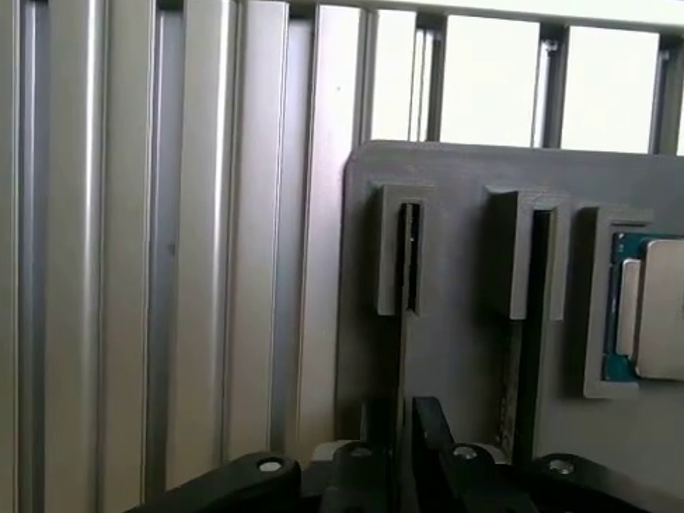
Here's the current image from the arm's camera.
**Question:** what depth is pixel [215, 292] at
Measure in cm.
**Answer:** About 17.8 cm from the camera.

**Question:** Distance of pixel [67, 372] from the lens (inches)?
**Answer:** That's 7.0 in.

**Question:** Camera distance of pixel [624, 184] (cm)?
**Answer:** Roughly 17.2 cm from the viewpoint.

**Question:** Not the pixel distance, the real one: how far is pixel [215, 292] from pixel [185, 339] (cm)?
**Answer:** About 1.8 cm apart.

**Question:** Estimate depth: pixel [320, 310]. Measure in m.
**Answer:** Looks like 0.177 m.

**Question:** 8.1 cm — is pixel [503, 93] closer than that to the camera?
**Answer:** No

